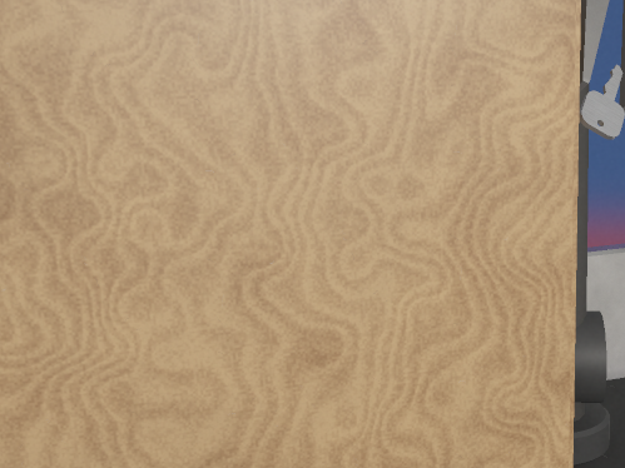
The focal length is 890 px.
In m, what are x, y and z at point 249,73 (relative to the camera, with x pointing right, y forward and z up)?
(-0.018, 0.262, 0.046)

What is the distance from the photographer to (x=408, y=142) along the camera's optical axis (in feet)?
0.90

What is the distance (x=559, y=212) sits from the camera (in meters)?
0.29

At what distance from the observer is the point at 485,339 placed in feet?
0.96

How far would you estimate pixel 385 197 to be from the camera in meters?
0.28

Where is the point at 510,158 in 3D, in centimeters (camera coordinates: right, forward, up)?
(6.3, 28.2, 2.4)

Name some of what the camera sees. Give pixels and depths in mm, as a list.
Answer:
- key (604,109): 453 mm

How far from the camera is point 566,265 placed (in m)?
0.29

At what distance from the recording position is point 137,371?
273mm

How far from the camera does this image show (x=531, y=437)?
0.994 feet

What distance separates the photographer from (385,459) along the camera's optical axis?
0.965 feet
